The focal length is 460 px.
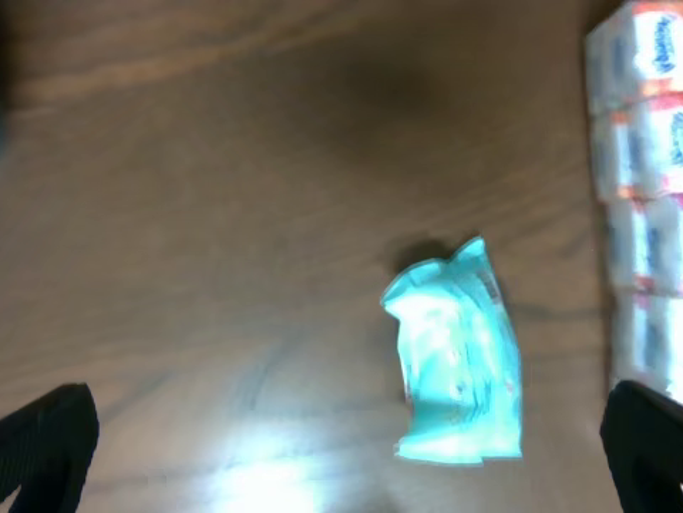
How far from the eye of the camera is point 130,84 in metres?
0.302

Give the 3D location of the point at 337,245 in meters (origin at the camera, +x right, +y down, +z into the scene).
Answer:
(-0.002, -0.007, 0.293)

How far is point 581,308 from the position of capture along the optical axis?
28.7 cm

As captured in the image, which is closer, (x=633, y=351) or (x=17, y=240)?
(x=633, y=351)

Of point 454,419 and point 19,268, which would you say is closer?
point 454,419

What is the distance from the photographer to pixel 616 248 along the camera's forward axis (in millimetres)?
274

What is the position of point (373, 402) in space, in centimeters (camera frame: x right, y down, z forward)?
(2.0, 9.1, 28.8)

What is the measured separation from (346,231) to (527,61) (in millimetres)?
162

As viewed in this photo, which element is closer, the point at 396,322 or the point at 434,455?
the point at 434,455

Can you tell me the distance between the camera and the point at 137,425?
0.957 ft

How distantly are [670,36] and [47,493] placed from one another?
31.6 centimetres

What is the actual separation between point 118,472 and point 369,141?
0.856 feet

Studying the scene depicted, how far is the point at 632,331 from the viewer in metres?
0.260

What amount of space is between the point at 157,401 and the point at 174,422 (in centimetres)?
1.7

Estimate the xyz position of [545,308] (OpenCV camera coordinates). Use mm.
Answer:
(129, 33, 287)

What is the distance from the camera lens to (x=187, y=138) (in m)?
0.299

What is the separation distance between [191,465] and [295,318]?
0.366 ft

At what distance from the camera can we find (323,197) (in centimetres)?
29.5

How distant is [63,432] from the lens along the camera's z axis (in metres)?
0.088

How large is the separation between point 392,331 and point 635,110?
0.186 m

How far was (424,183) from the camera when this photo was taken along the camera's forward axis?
29.4 centimetres
